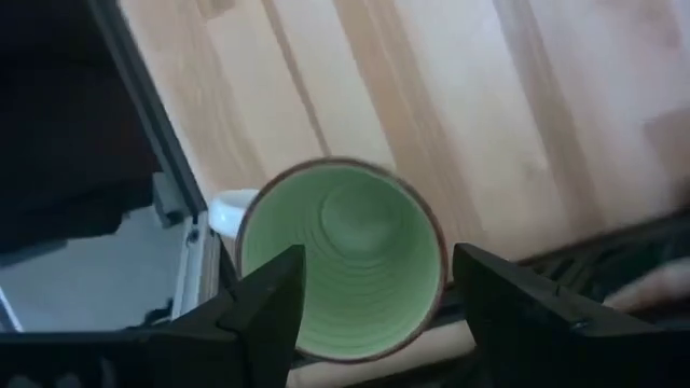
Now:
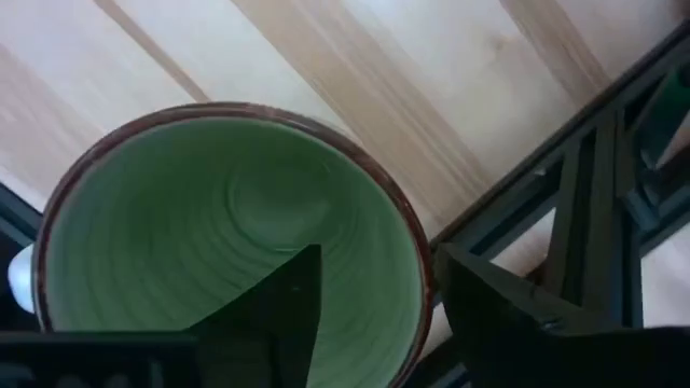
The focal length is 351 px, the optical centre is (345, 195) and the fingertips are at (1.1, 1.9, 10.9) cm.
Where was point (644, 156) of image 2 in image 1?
[594, 288]
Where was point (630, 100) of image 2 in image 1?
[608, 249]
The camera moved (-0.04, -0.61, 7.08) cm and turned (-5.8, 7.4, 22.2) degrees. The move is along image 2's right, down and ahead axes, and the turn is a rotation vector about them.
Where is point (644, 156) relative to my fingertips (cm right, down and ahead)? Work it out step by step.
In image 1: (594, 288)
Lens distortion: small
Corrected for the turn = (594, 288) rotated by (5.8, -7.4, -22.2) degrees = (539, 163)
Disparity in x = 539 - 644 = -105 px
Pixels from centre = 539 - 345 = 194 px
Depth = (focal length × move right - pixels from centre × move ahead) / disparity = (351 × (-0.04) - 194 × 7.08) / (-105) = (-14.04 - 1373.52) / (-105) = -1387.56 / (-105) = 13.2 cm
Right of the camera = (x - centre x) × depth / focal length = (644 - 345) × 13.2 / 351 = 11.2 cm
Down from the camera = (y - centre y) × depth / focal length = (156 - 195) × 13.2 / 351 = -1.5 cm
Offset = (right, down, depth) - fingertips = (11.2, -1.5, 13.2) - (1.1, 1.9, 10.9) = (10.1, -3.4, 2.3) cm
Between the fingers? no
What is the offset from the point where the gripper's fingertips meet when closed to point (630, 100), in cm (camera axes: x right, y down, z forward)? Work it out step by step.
In image 1: (608, 249)
Lens distortion: small
Corrected for the turn = (608, 249) rotated by (5.8, -7.4, -22.2) degrees = (539, 124)
Disparity in x = 539 - 630 = -91 px
Pixels from centre = 539 - 345 = 194 px
Depth = (focal length × move right - pixels from centre × move ahead) / disparity = (351 × (-0.04) - 194 × 7.08) / (-91) = (-14.04 - 1373.52) / (-91) = -1387.56 / (-91) = 15.2 cm
Right of the camera ≈ 12.5 cm
Down from the camera ≈ -4.2 cm
Offset = (right, down, depth) - fingertips = (12.5, -4.2, 15.2) - (1.1, 1.9, 10.9) = (11.4, -6.1, 4.3) cm
Between the fingers? no
